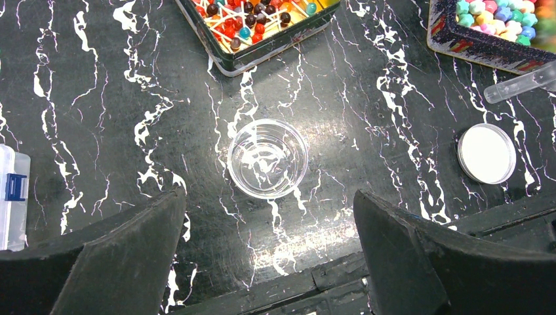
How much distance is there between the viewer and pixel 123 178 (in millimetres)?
322

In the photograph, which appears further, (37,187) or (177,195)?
(37,187)

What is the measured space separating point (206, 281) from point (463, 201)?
0.353 m

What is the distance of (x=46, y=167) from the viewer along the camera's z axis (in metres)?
0.311

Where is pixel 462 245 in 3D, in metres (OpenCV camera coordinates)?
(0.051, 0.023, 0.075)

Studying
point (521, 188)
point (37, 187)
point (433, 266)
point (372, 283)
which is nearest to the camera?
point (433, 266)

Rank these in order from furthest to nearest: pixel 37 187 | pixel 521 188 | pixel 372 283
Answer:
pixel 521 188
pixel 37 187
pixel 372 283

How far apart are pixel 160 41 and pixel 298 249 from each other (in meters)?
0.307

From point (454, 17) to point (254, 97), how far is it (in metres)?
0.272

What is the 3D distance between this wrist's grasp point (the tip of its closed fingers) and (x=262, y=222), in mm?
198

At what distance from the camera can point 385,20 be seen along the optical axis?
407 mm

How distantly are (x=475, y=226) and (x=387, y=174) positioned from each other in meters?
0.149

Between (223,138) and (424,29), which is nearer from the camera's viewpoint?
(223,138)

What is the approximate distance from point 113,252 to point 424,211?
384 mm

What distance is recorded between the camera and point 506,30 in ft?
1.379

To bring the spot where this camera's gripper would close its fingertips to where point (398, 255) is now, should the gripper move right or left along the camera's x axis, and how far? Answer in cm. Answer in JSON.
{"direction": "right", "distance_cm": 4.6}

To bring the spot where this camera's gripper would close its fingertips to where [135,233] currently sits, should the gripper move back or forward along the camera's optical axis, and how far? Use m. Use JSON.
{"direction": "back", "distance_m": 0.054}

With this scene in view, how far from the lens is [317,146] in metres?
0.363

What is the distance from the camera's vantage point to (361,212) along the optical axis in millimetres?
138

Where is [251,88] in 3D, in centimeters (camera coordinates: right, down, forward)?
(-2.7, -9.1, 36.1)

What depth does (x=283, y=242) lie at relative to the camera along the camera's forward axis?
339mm

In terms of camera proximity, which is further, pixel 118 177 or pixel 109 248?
pixel 118 177

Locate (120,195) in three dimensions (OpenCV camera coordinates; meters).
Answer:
(-0.172, 0.040, 0.319)

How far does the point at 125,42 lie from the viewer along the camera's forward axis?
1.132 ft

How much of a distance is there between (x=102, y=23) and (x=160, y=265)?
1.149 feet

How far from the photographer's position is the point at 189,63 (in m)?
0.353

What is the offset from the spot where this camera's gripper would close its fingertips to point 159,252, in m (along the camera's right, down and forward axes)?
(-0.044, 0.020, -0.034)
